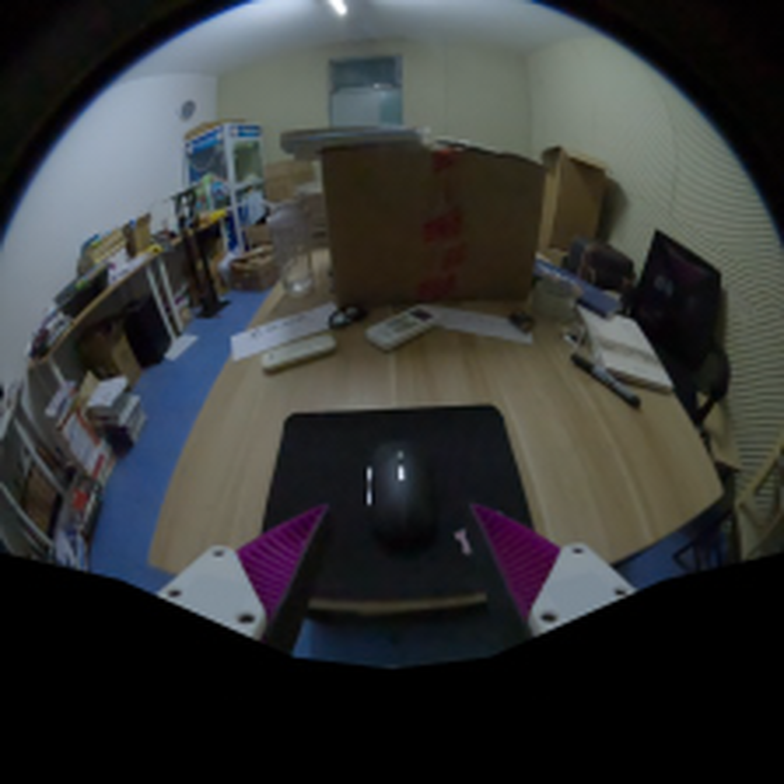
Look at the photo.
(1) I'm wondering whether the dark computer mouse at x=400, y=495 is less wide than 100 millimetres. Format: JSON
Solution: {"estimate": true}
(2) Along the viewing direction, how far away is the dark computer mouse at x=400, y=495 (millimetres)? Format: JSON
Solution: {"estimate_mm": 243}
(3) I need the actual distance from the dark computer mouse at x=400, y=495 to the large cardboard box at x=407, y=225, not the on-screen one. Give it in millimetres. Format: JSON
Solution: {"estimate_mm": 427}
